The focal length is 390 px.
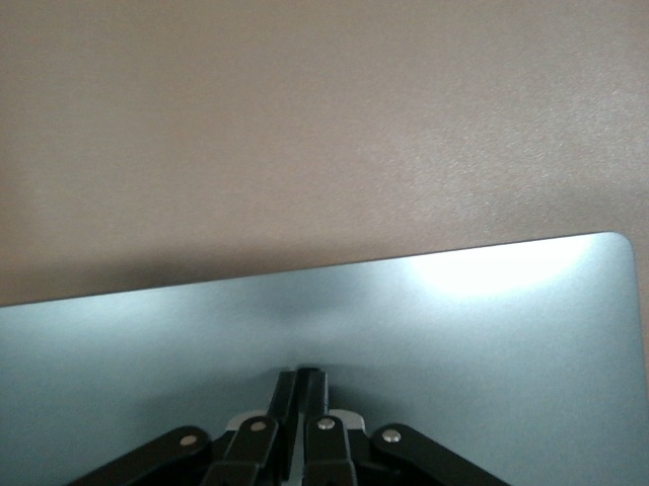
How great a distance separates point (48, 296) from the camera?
18.0 cm

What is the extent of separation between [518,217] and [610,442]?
105 mm

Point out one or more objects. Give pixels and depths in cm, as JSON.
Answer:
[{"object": "lid", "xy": [456, 334], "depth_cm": 16.8}]

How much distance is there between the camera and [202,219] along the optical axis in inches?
6.90

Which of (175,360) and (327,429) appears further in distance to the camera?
(175,360)

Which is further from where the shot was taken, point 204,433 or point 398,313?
point 398,313

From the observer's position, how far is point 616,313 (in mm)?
165

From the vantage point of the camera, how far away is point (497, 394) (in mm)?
169

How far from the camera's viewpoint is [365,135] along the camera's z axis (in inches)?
6.72

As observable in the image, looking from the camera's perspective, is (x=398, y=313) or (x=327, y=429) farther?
(x=398, y=313)

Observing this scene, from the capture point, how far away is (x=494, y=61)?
0.167 m

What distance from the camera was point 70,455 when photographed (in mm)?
175

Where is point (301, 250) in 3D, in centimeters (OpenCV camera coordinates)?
(-1.2, 0.1, 17.4)

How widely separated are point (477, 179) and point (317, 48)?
0.294 ft

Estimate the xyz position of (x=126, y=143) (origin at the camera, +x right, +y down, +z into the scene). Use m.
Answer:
(-0.090, -0.047, 0.175)

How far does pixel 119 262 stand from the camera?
178 mm

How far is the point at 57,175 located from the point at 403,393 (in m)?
0.183

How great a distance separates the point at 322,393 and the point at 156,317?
3.24 inches
